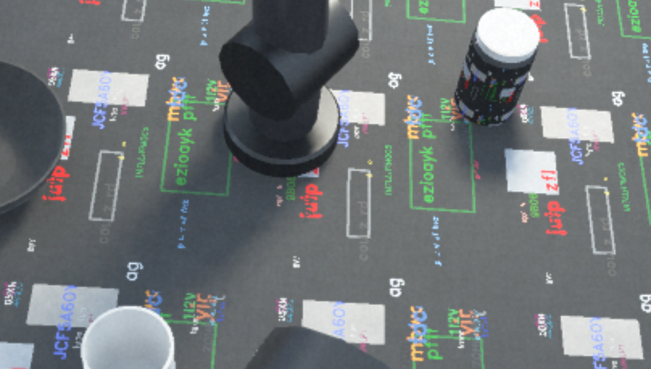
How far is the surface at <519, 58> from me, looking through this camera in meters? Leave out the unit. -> 1.26
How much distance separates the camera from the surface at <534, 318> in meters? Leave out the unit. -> 1.25
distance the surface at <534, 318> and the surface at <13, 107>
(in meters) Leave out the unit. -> 0.61
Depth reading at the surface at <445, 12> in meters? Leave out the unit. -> 1.46
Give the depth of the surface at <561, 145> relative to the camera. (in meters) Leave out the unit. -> 1.37
